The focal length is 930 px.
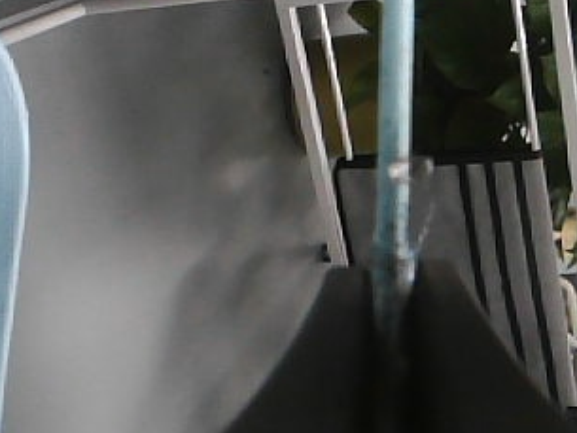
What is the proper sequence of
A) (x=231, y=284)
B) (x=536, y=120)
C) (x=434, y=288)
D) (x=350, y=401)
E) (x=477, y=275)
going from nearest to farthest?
(x=350, y=401)
(x=434, y=288)
(x=477, y=275)
(x=536, y=120)
(x=231, y=284)

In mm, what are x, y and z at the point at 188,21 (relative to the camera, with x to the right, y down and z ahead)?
(-171, -330, 1589)

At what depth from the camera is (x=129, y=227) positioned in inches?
57.37

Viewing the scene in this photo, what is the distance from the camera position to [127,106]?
144.7cm

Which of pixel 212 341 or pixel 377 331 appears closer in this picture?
pixel 377 331

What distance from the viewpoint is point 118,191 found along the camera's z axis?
1433 millimetres

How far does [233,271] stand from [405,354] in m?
1.619

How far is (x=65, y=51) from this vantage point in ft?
4.355

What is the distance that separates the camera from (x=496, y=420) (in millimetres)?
82

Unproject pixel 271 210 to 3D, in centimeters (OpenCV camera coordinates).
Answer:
(-3.3, -1.2, 183.2)

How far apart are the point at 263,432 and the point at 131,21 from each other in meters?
1.429

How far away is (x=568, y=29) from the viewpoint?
3.528ft

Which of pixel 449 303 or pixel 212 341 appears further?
pixel 212 341

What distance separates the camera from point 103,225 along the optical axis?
140.3 cm

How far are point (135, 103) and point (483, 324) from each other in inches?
55.19

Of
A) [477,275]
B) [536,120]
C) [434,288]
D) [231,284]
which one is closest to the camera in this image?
[434,288]

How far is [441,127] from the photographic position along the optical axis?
1.579m

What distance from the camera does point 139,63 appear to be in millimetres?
1470

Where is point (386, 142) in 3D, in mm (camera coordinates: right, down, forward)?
(11, -8, 105)

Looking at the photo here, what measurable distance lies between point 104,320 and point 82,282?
0.075m

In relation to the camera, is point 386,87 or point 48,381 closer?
point 386,87

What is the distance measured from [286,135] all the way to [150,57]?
0.460m

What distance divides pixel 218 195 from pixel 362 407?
62.69 inches
